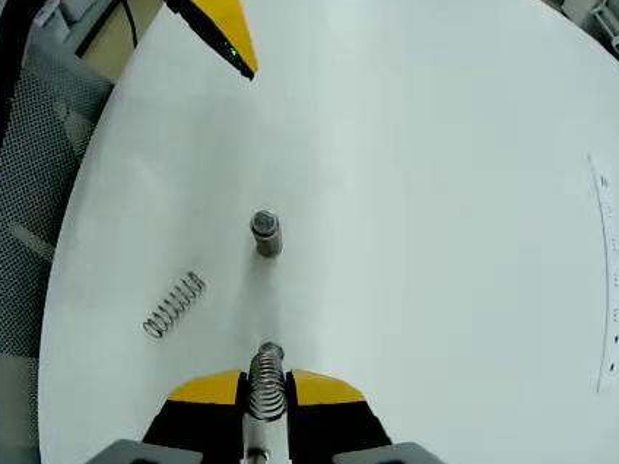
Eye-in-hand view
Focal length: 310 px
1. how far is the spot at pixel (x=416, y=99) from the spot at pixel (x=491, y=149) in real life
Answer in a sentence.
The Euclidean distance from the spot at pixel (x=491, y=149) to the spot at pixel (x=416, y=99) measures 3.5 inches.
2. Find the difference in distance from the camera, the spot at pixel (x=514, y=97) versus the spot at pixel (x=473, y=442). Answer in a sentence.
Relative to the camera, the spot at pixel (x=514, y=97) is deeper than the spot at pixel (x=473, y=442) by 3.8 inches.
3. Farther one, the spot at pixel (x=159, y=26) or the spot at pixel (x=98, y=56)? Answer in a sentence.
Comparing the spot at pixel (x=98, y=56) and the spot at pixel (x=159, y=26), the more distant object is the spot at pixel (x=98, y=56).
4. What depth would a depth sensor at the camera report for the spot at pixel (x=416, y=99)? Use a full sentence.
The distance between the camera and the spot at pixel (x=416, y=99) comes out to 10.3 inches.
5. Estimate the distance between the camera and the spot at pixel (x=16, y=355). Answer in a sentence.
The range from the camera to the spot at pixel (x=16, y=355) is 6.7 inches.
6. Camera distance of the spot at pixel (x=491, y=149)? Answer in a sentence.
In this image, the depth of the spot at pixel (x=491, y=149) is roughly 10.1 inches.
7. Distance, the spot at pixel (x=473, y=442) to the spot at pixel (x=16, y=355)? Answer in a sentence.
A straight line from the spot at pixel (x=473, y=442) to the spot at pixel (x=16, y=355) would be 16.4 inches long.
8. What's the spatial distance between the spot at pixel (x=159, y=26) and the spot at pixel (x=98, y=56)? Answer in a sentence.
A string stretched from the spot at pixel (x=159, y=26) to the spot at pixel (x=98, y=56) would measure 58.7 inches.
